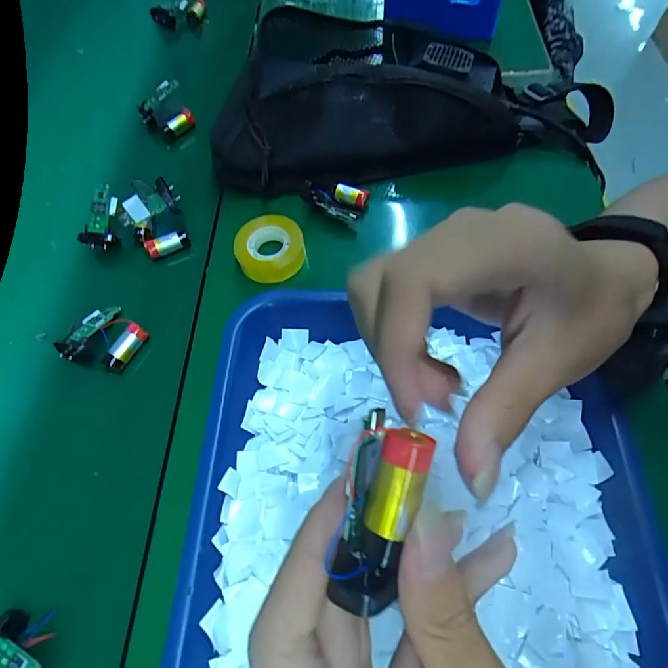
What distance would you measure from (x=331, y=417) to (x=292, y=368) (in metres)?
0.048

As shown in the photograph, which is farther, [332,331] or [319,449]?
[332,331]

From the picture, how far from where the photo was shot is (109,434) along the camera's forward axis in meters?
0.305

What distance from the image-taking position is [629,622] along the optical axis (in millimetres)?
200

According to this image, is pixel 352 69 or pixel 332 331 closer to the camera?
pixel 332 331

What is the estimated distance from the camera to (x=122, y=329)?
1.047ft

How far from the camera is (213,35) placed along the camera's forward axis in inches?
21.26

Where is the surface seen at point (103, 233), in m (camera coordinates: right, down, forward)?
(-0.201, -0.088, 0.352)

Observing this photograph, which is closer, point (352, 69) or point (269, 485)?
point (269, 485)

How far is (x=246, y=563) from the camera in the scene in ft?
0.742

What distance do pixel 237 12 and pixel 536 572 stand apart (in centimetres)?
67.2

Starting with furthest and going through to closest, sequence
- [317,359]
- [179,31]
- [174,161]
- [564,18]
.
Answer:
[564,18] → [179,31] → [174,161] → [317,359]

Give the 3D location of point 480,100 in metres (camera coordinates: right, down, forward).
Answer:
(0.123, -0.196, 0.339)

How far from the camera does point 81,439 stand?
30.0cm

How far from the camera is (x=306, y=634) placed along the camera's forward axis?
105 millimetres

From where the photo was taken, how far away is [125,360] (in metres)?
0.309

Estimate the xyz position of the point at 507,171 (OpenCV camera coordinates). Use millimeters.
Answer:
(167, -157, 390)

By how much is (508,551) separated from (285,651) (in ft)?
0.254

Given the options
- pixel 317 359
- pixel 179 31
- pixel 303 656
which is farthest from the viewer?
pixel 179 31

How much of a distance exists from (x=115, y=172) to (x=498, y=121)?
1.253 feet

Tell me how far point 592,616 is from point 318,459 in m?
0.164

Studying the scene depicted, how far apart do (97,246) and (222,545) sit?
0.280 m

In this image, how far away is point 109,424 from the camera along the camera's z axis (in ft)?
1.008
